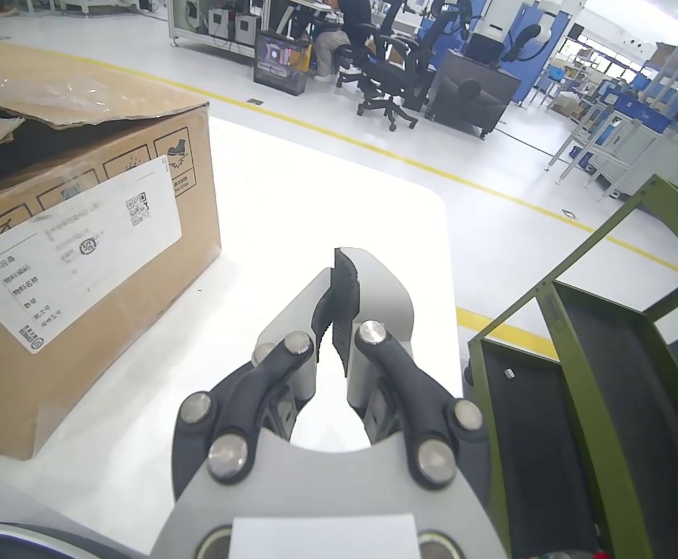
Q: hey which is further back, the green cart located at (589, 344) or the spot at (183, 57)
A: spot at (183, 57)
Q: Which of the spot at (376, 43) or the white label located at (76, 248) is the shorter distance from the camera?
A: white label located at (76, 248)
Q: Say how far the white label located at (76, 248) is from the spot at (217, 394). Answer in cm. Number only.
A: 14.5
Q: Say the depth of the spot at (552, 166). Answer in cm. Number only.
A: 301.5
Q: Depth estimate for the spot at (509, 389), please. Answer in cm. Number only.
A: 87.6
